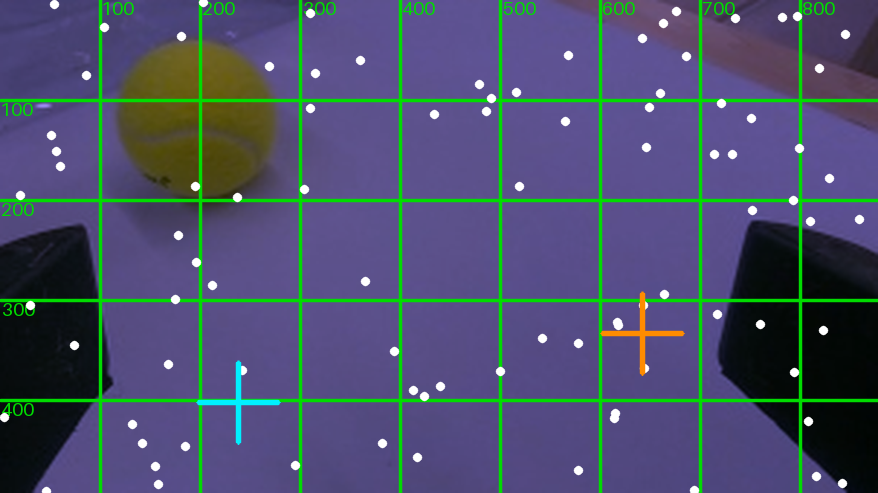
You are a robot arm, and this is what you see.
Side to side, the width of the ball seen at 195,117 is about 6.3cm.
